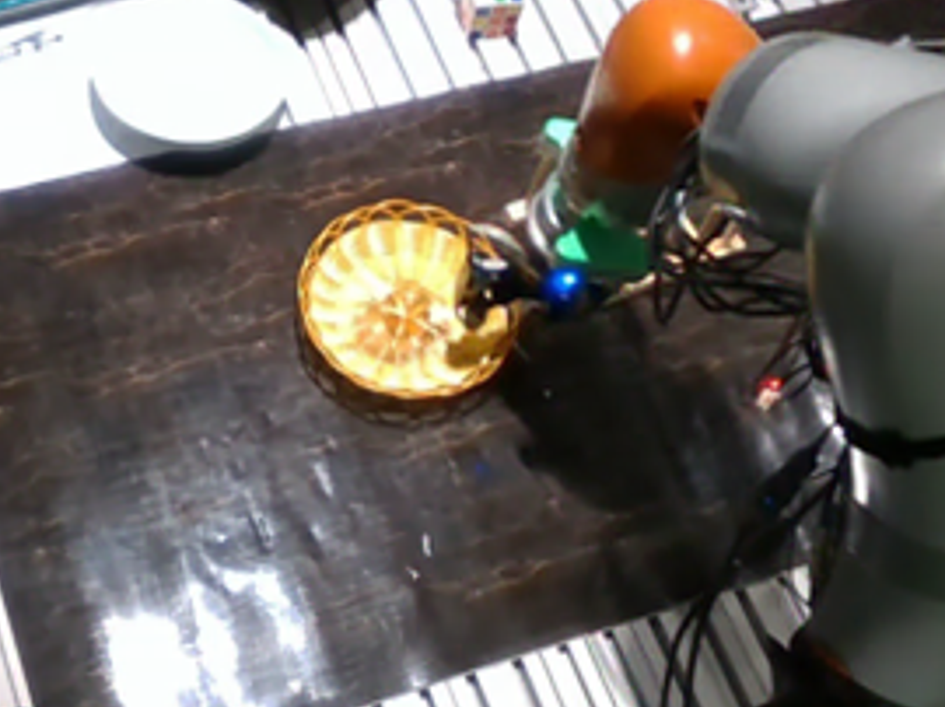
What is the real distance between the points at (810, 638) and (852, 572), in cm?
5.5
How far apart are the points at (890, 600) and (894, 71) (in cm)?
31.0
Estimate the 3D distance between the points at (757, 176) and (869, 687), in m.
0.315
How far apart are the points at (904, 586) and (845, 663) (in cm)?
6.5
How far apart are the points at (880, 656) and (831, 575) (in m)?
0.063
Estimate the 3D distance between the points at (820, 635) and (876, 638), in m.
0.043
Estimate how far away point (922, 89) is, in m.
0.920
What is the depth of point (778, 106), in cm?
96.5
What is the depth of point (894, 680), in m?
0.921
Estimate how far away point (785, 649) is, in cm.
99.9
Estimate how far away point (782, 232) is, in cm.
99.7
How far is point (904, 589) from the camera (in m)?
0.907
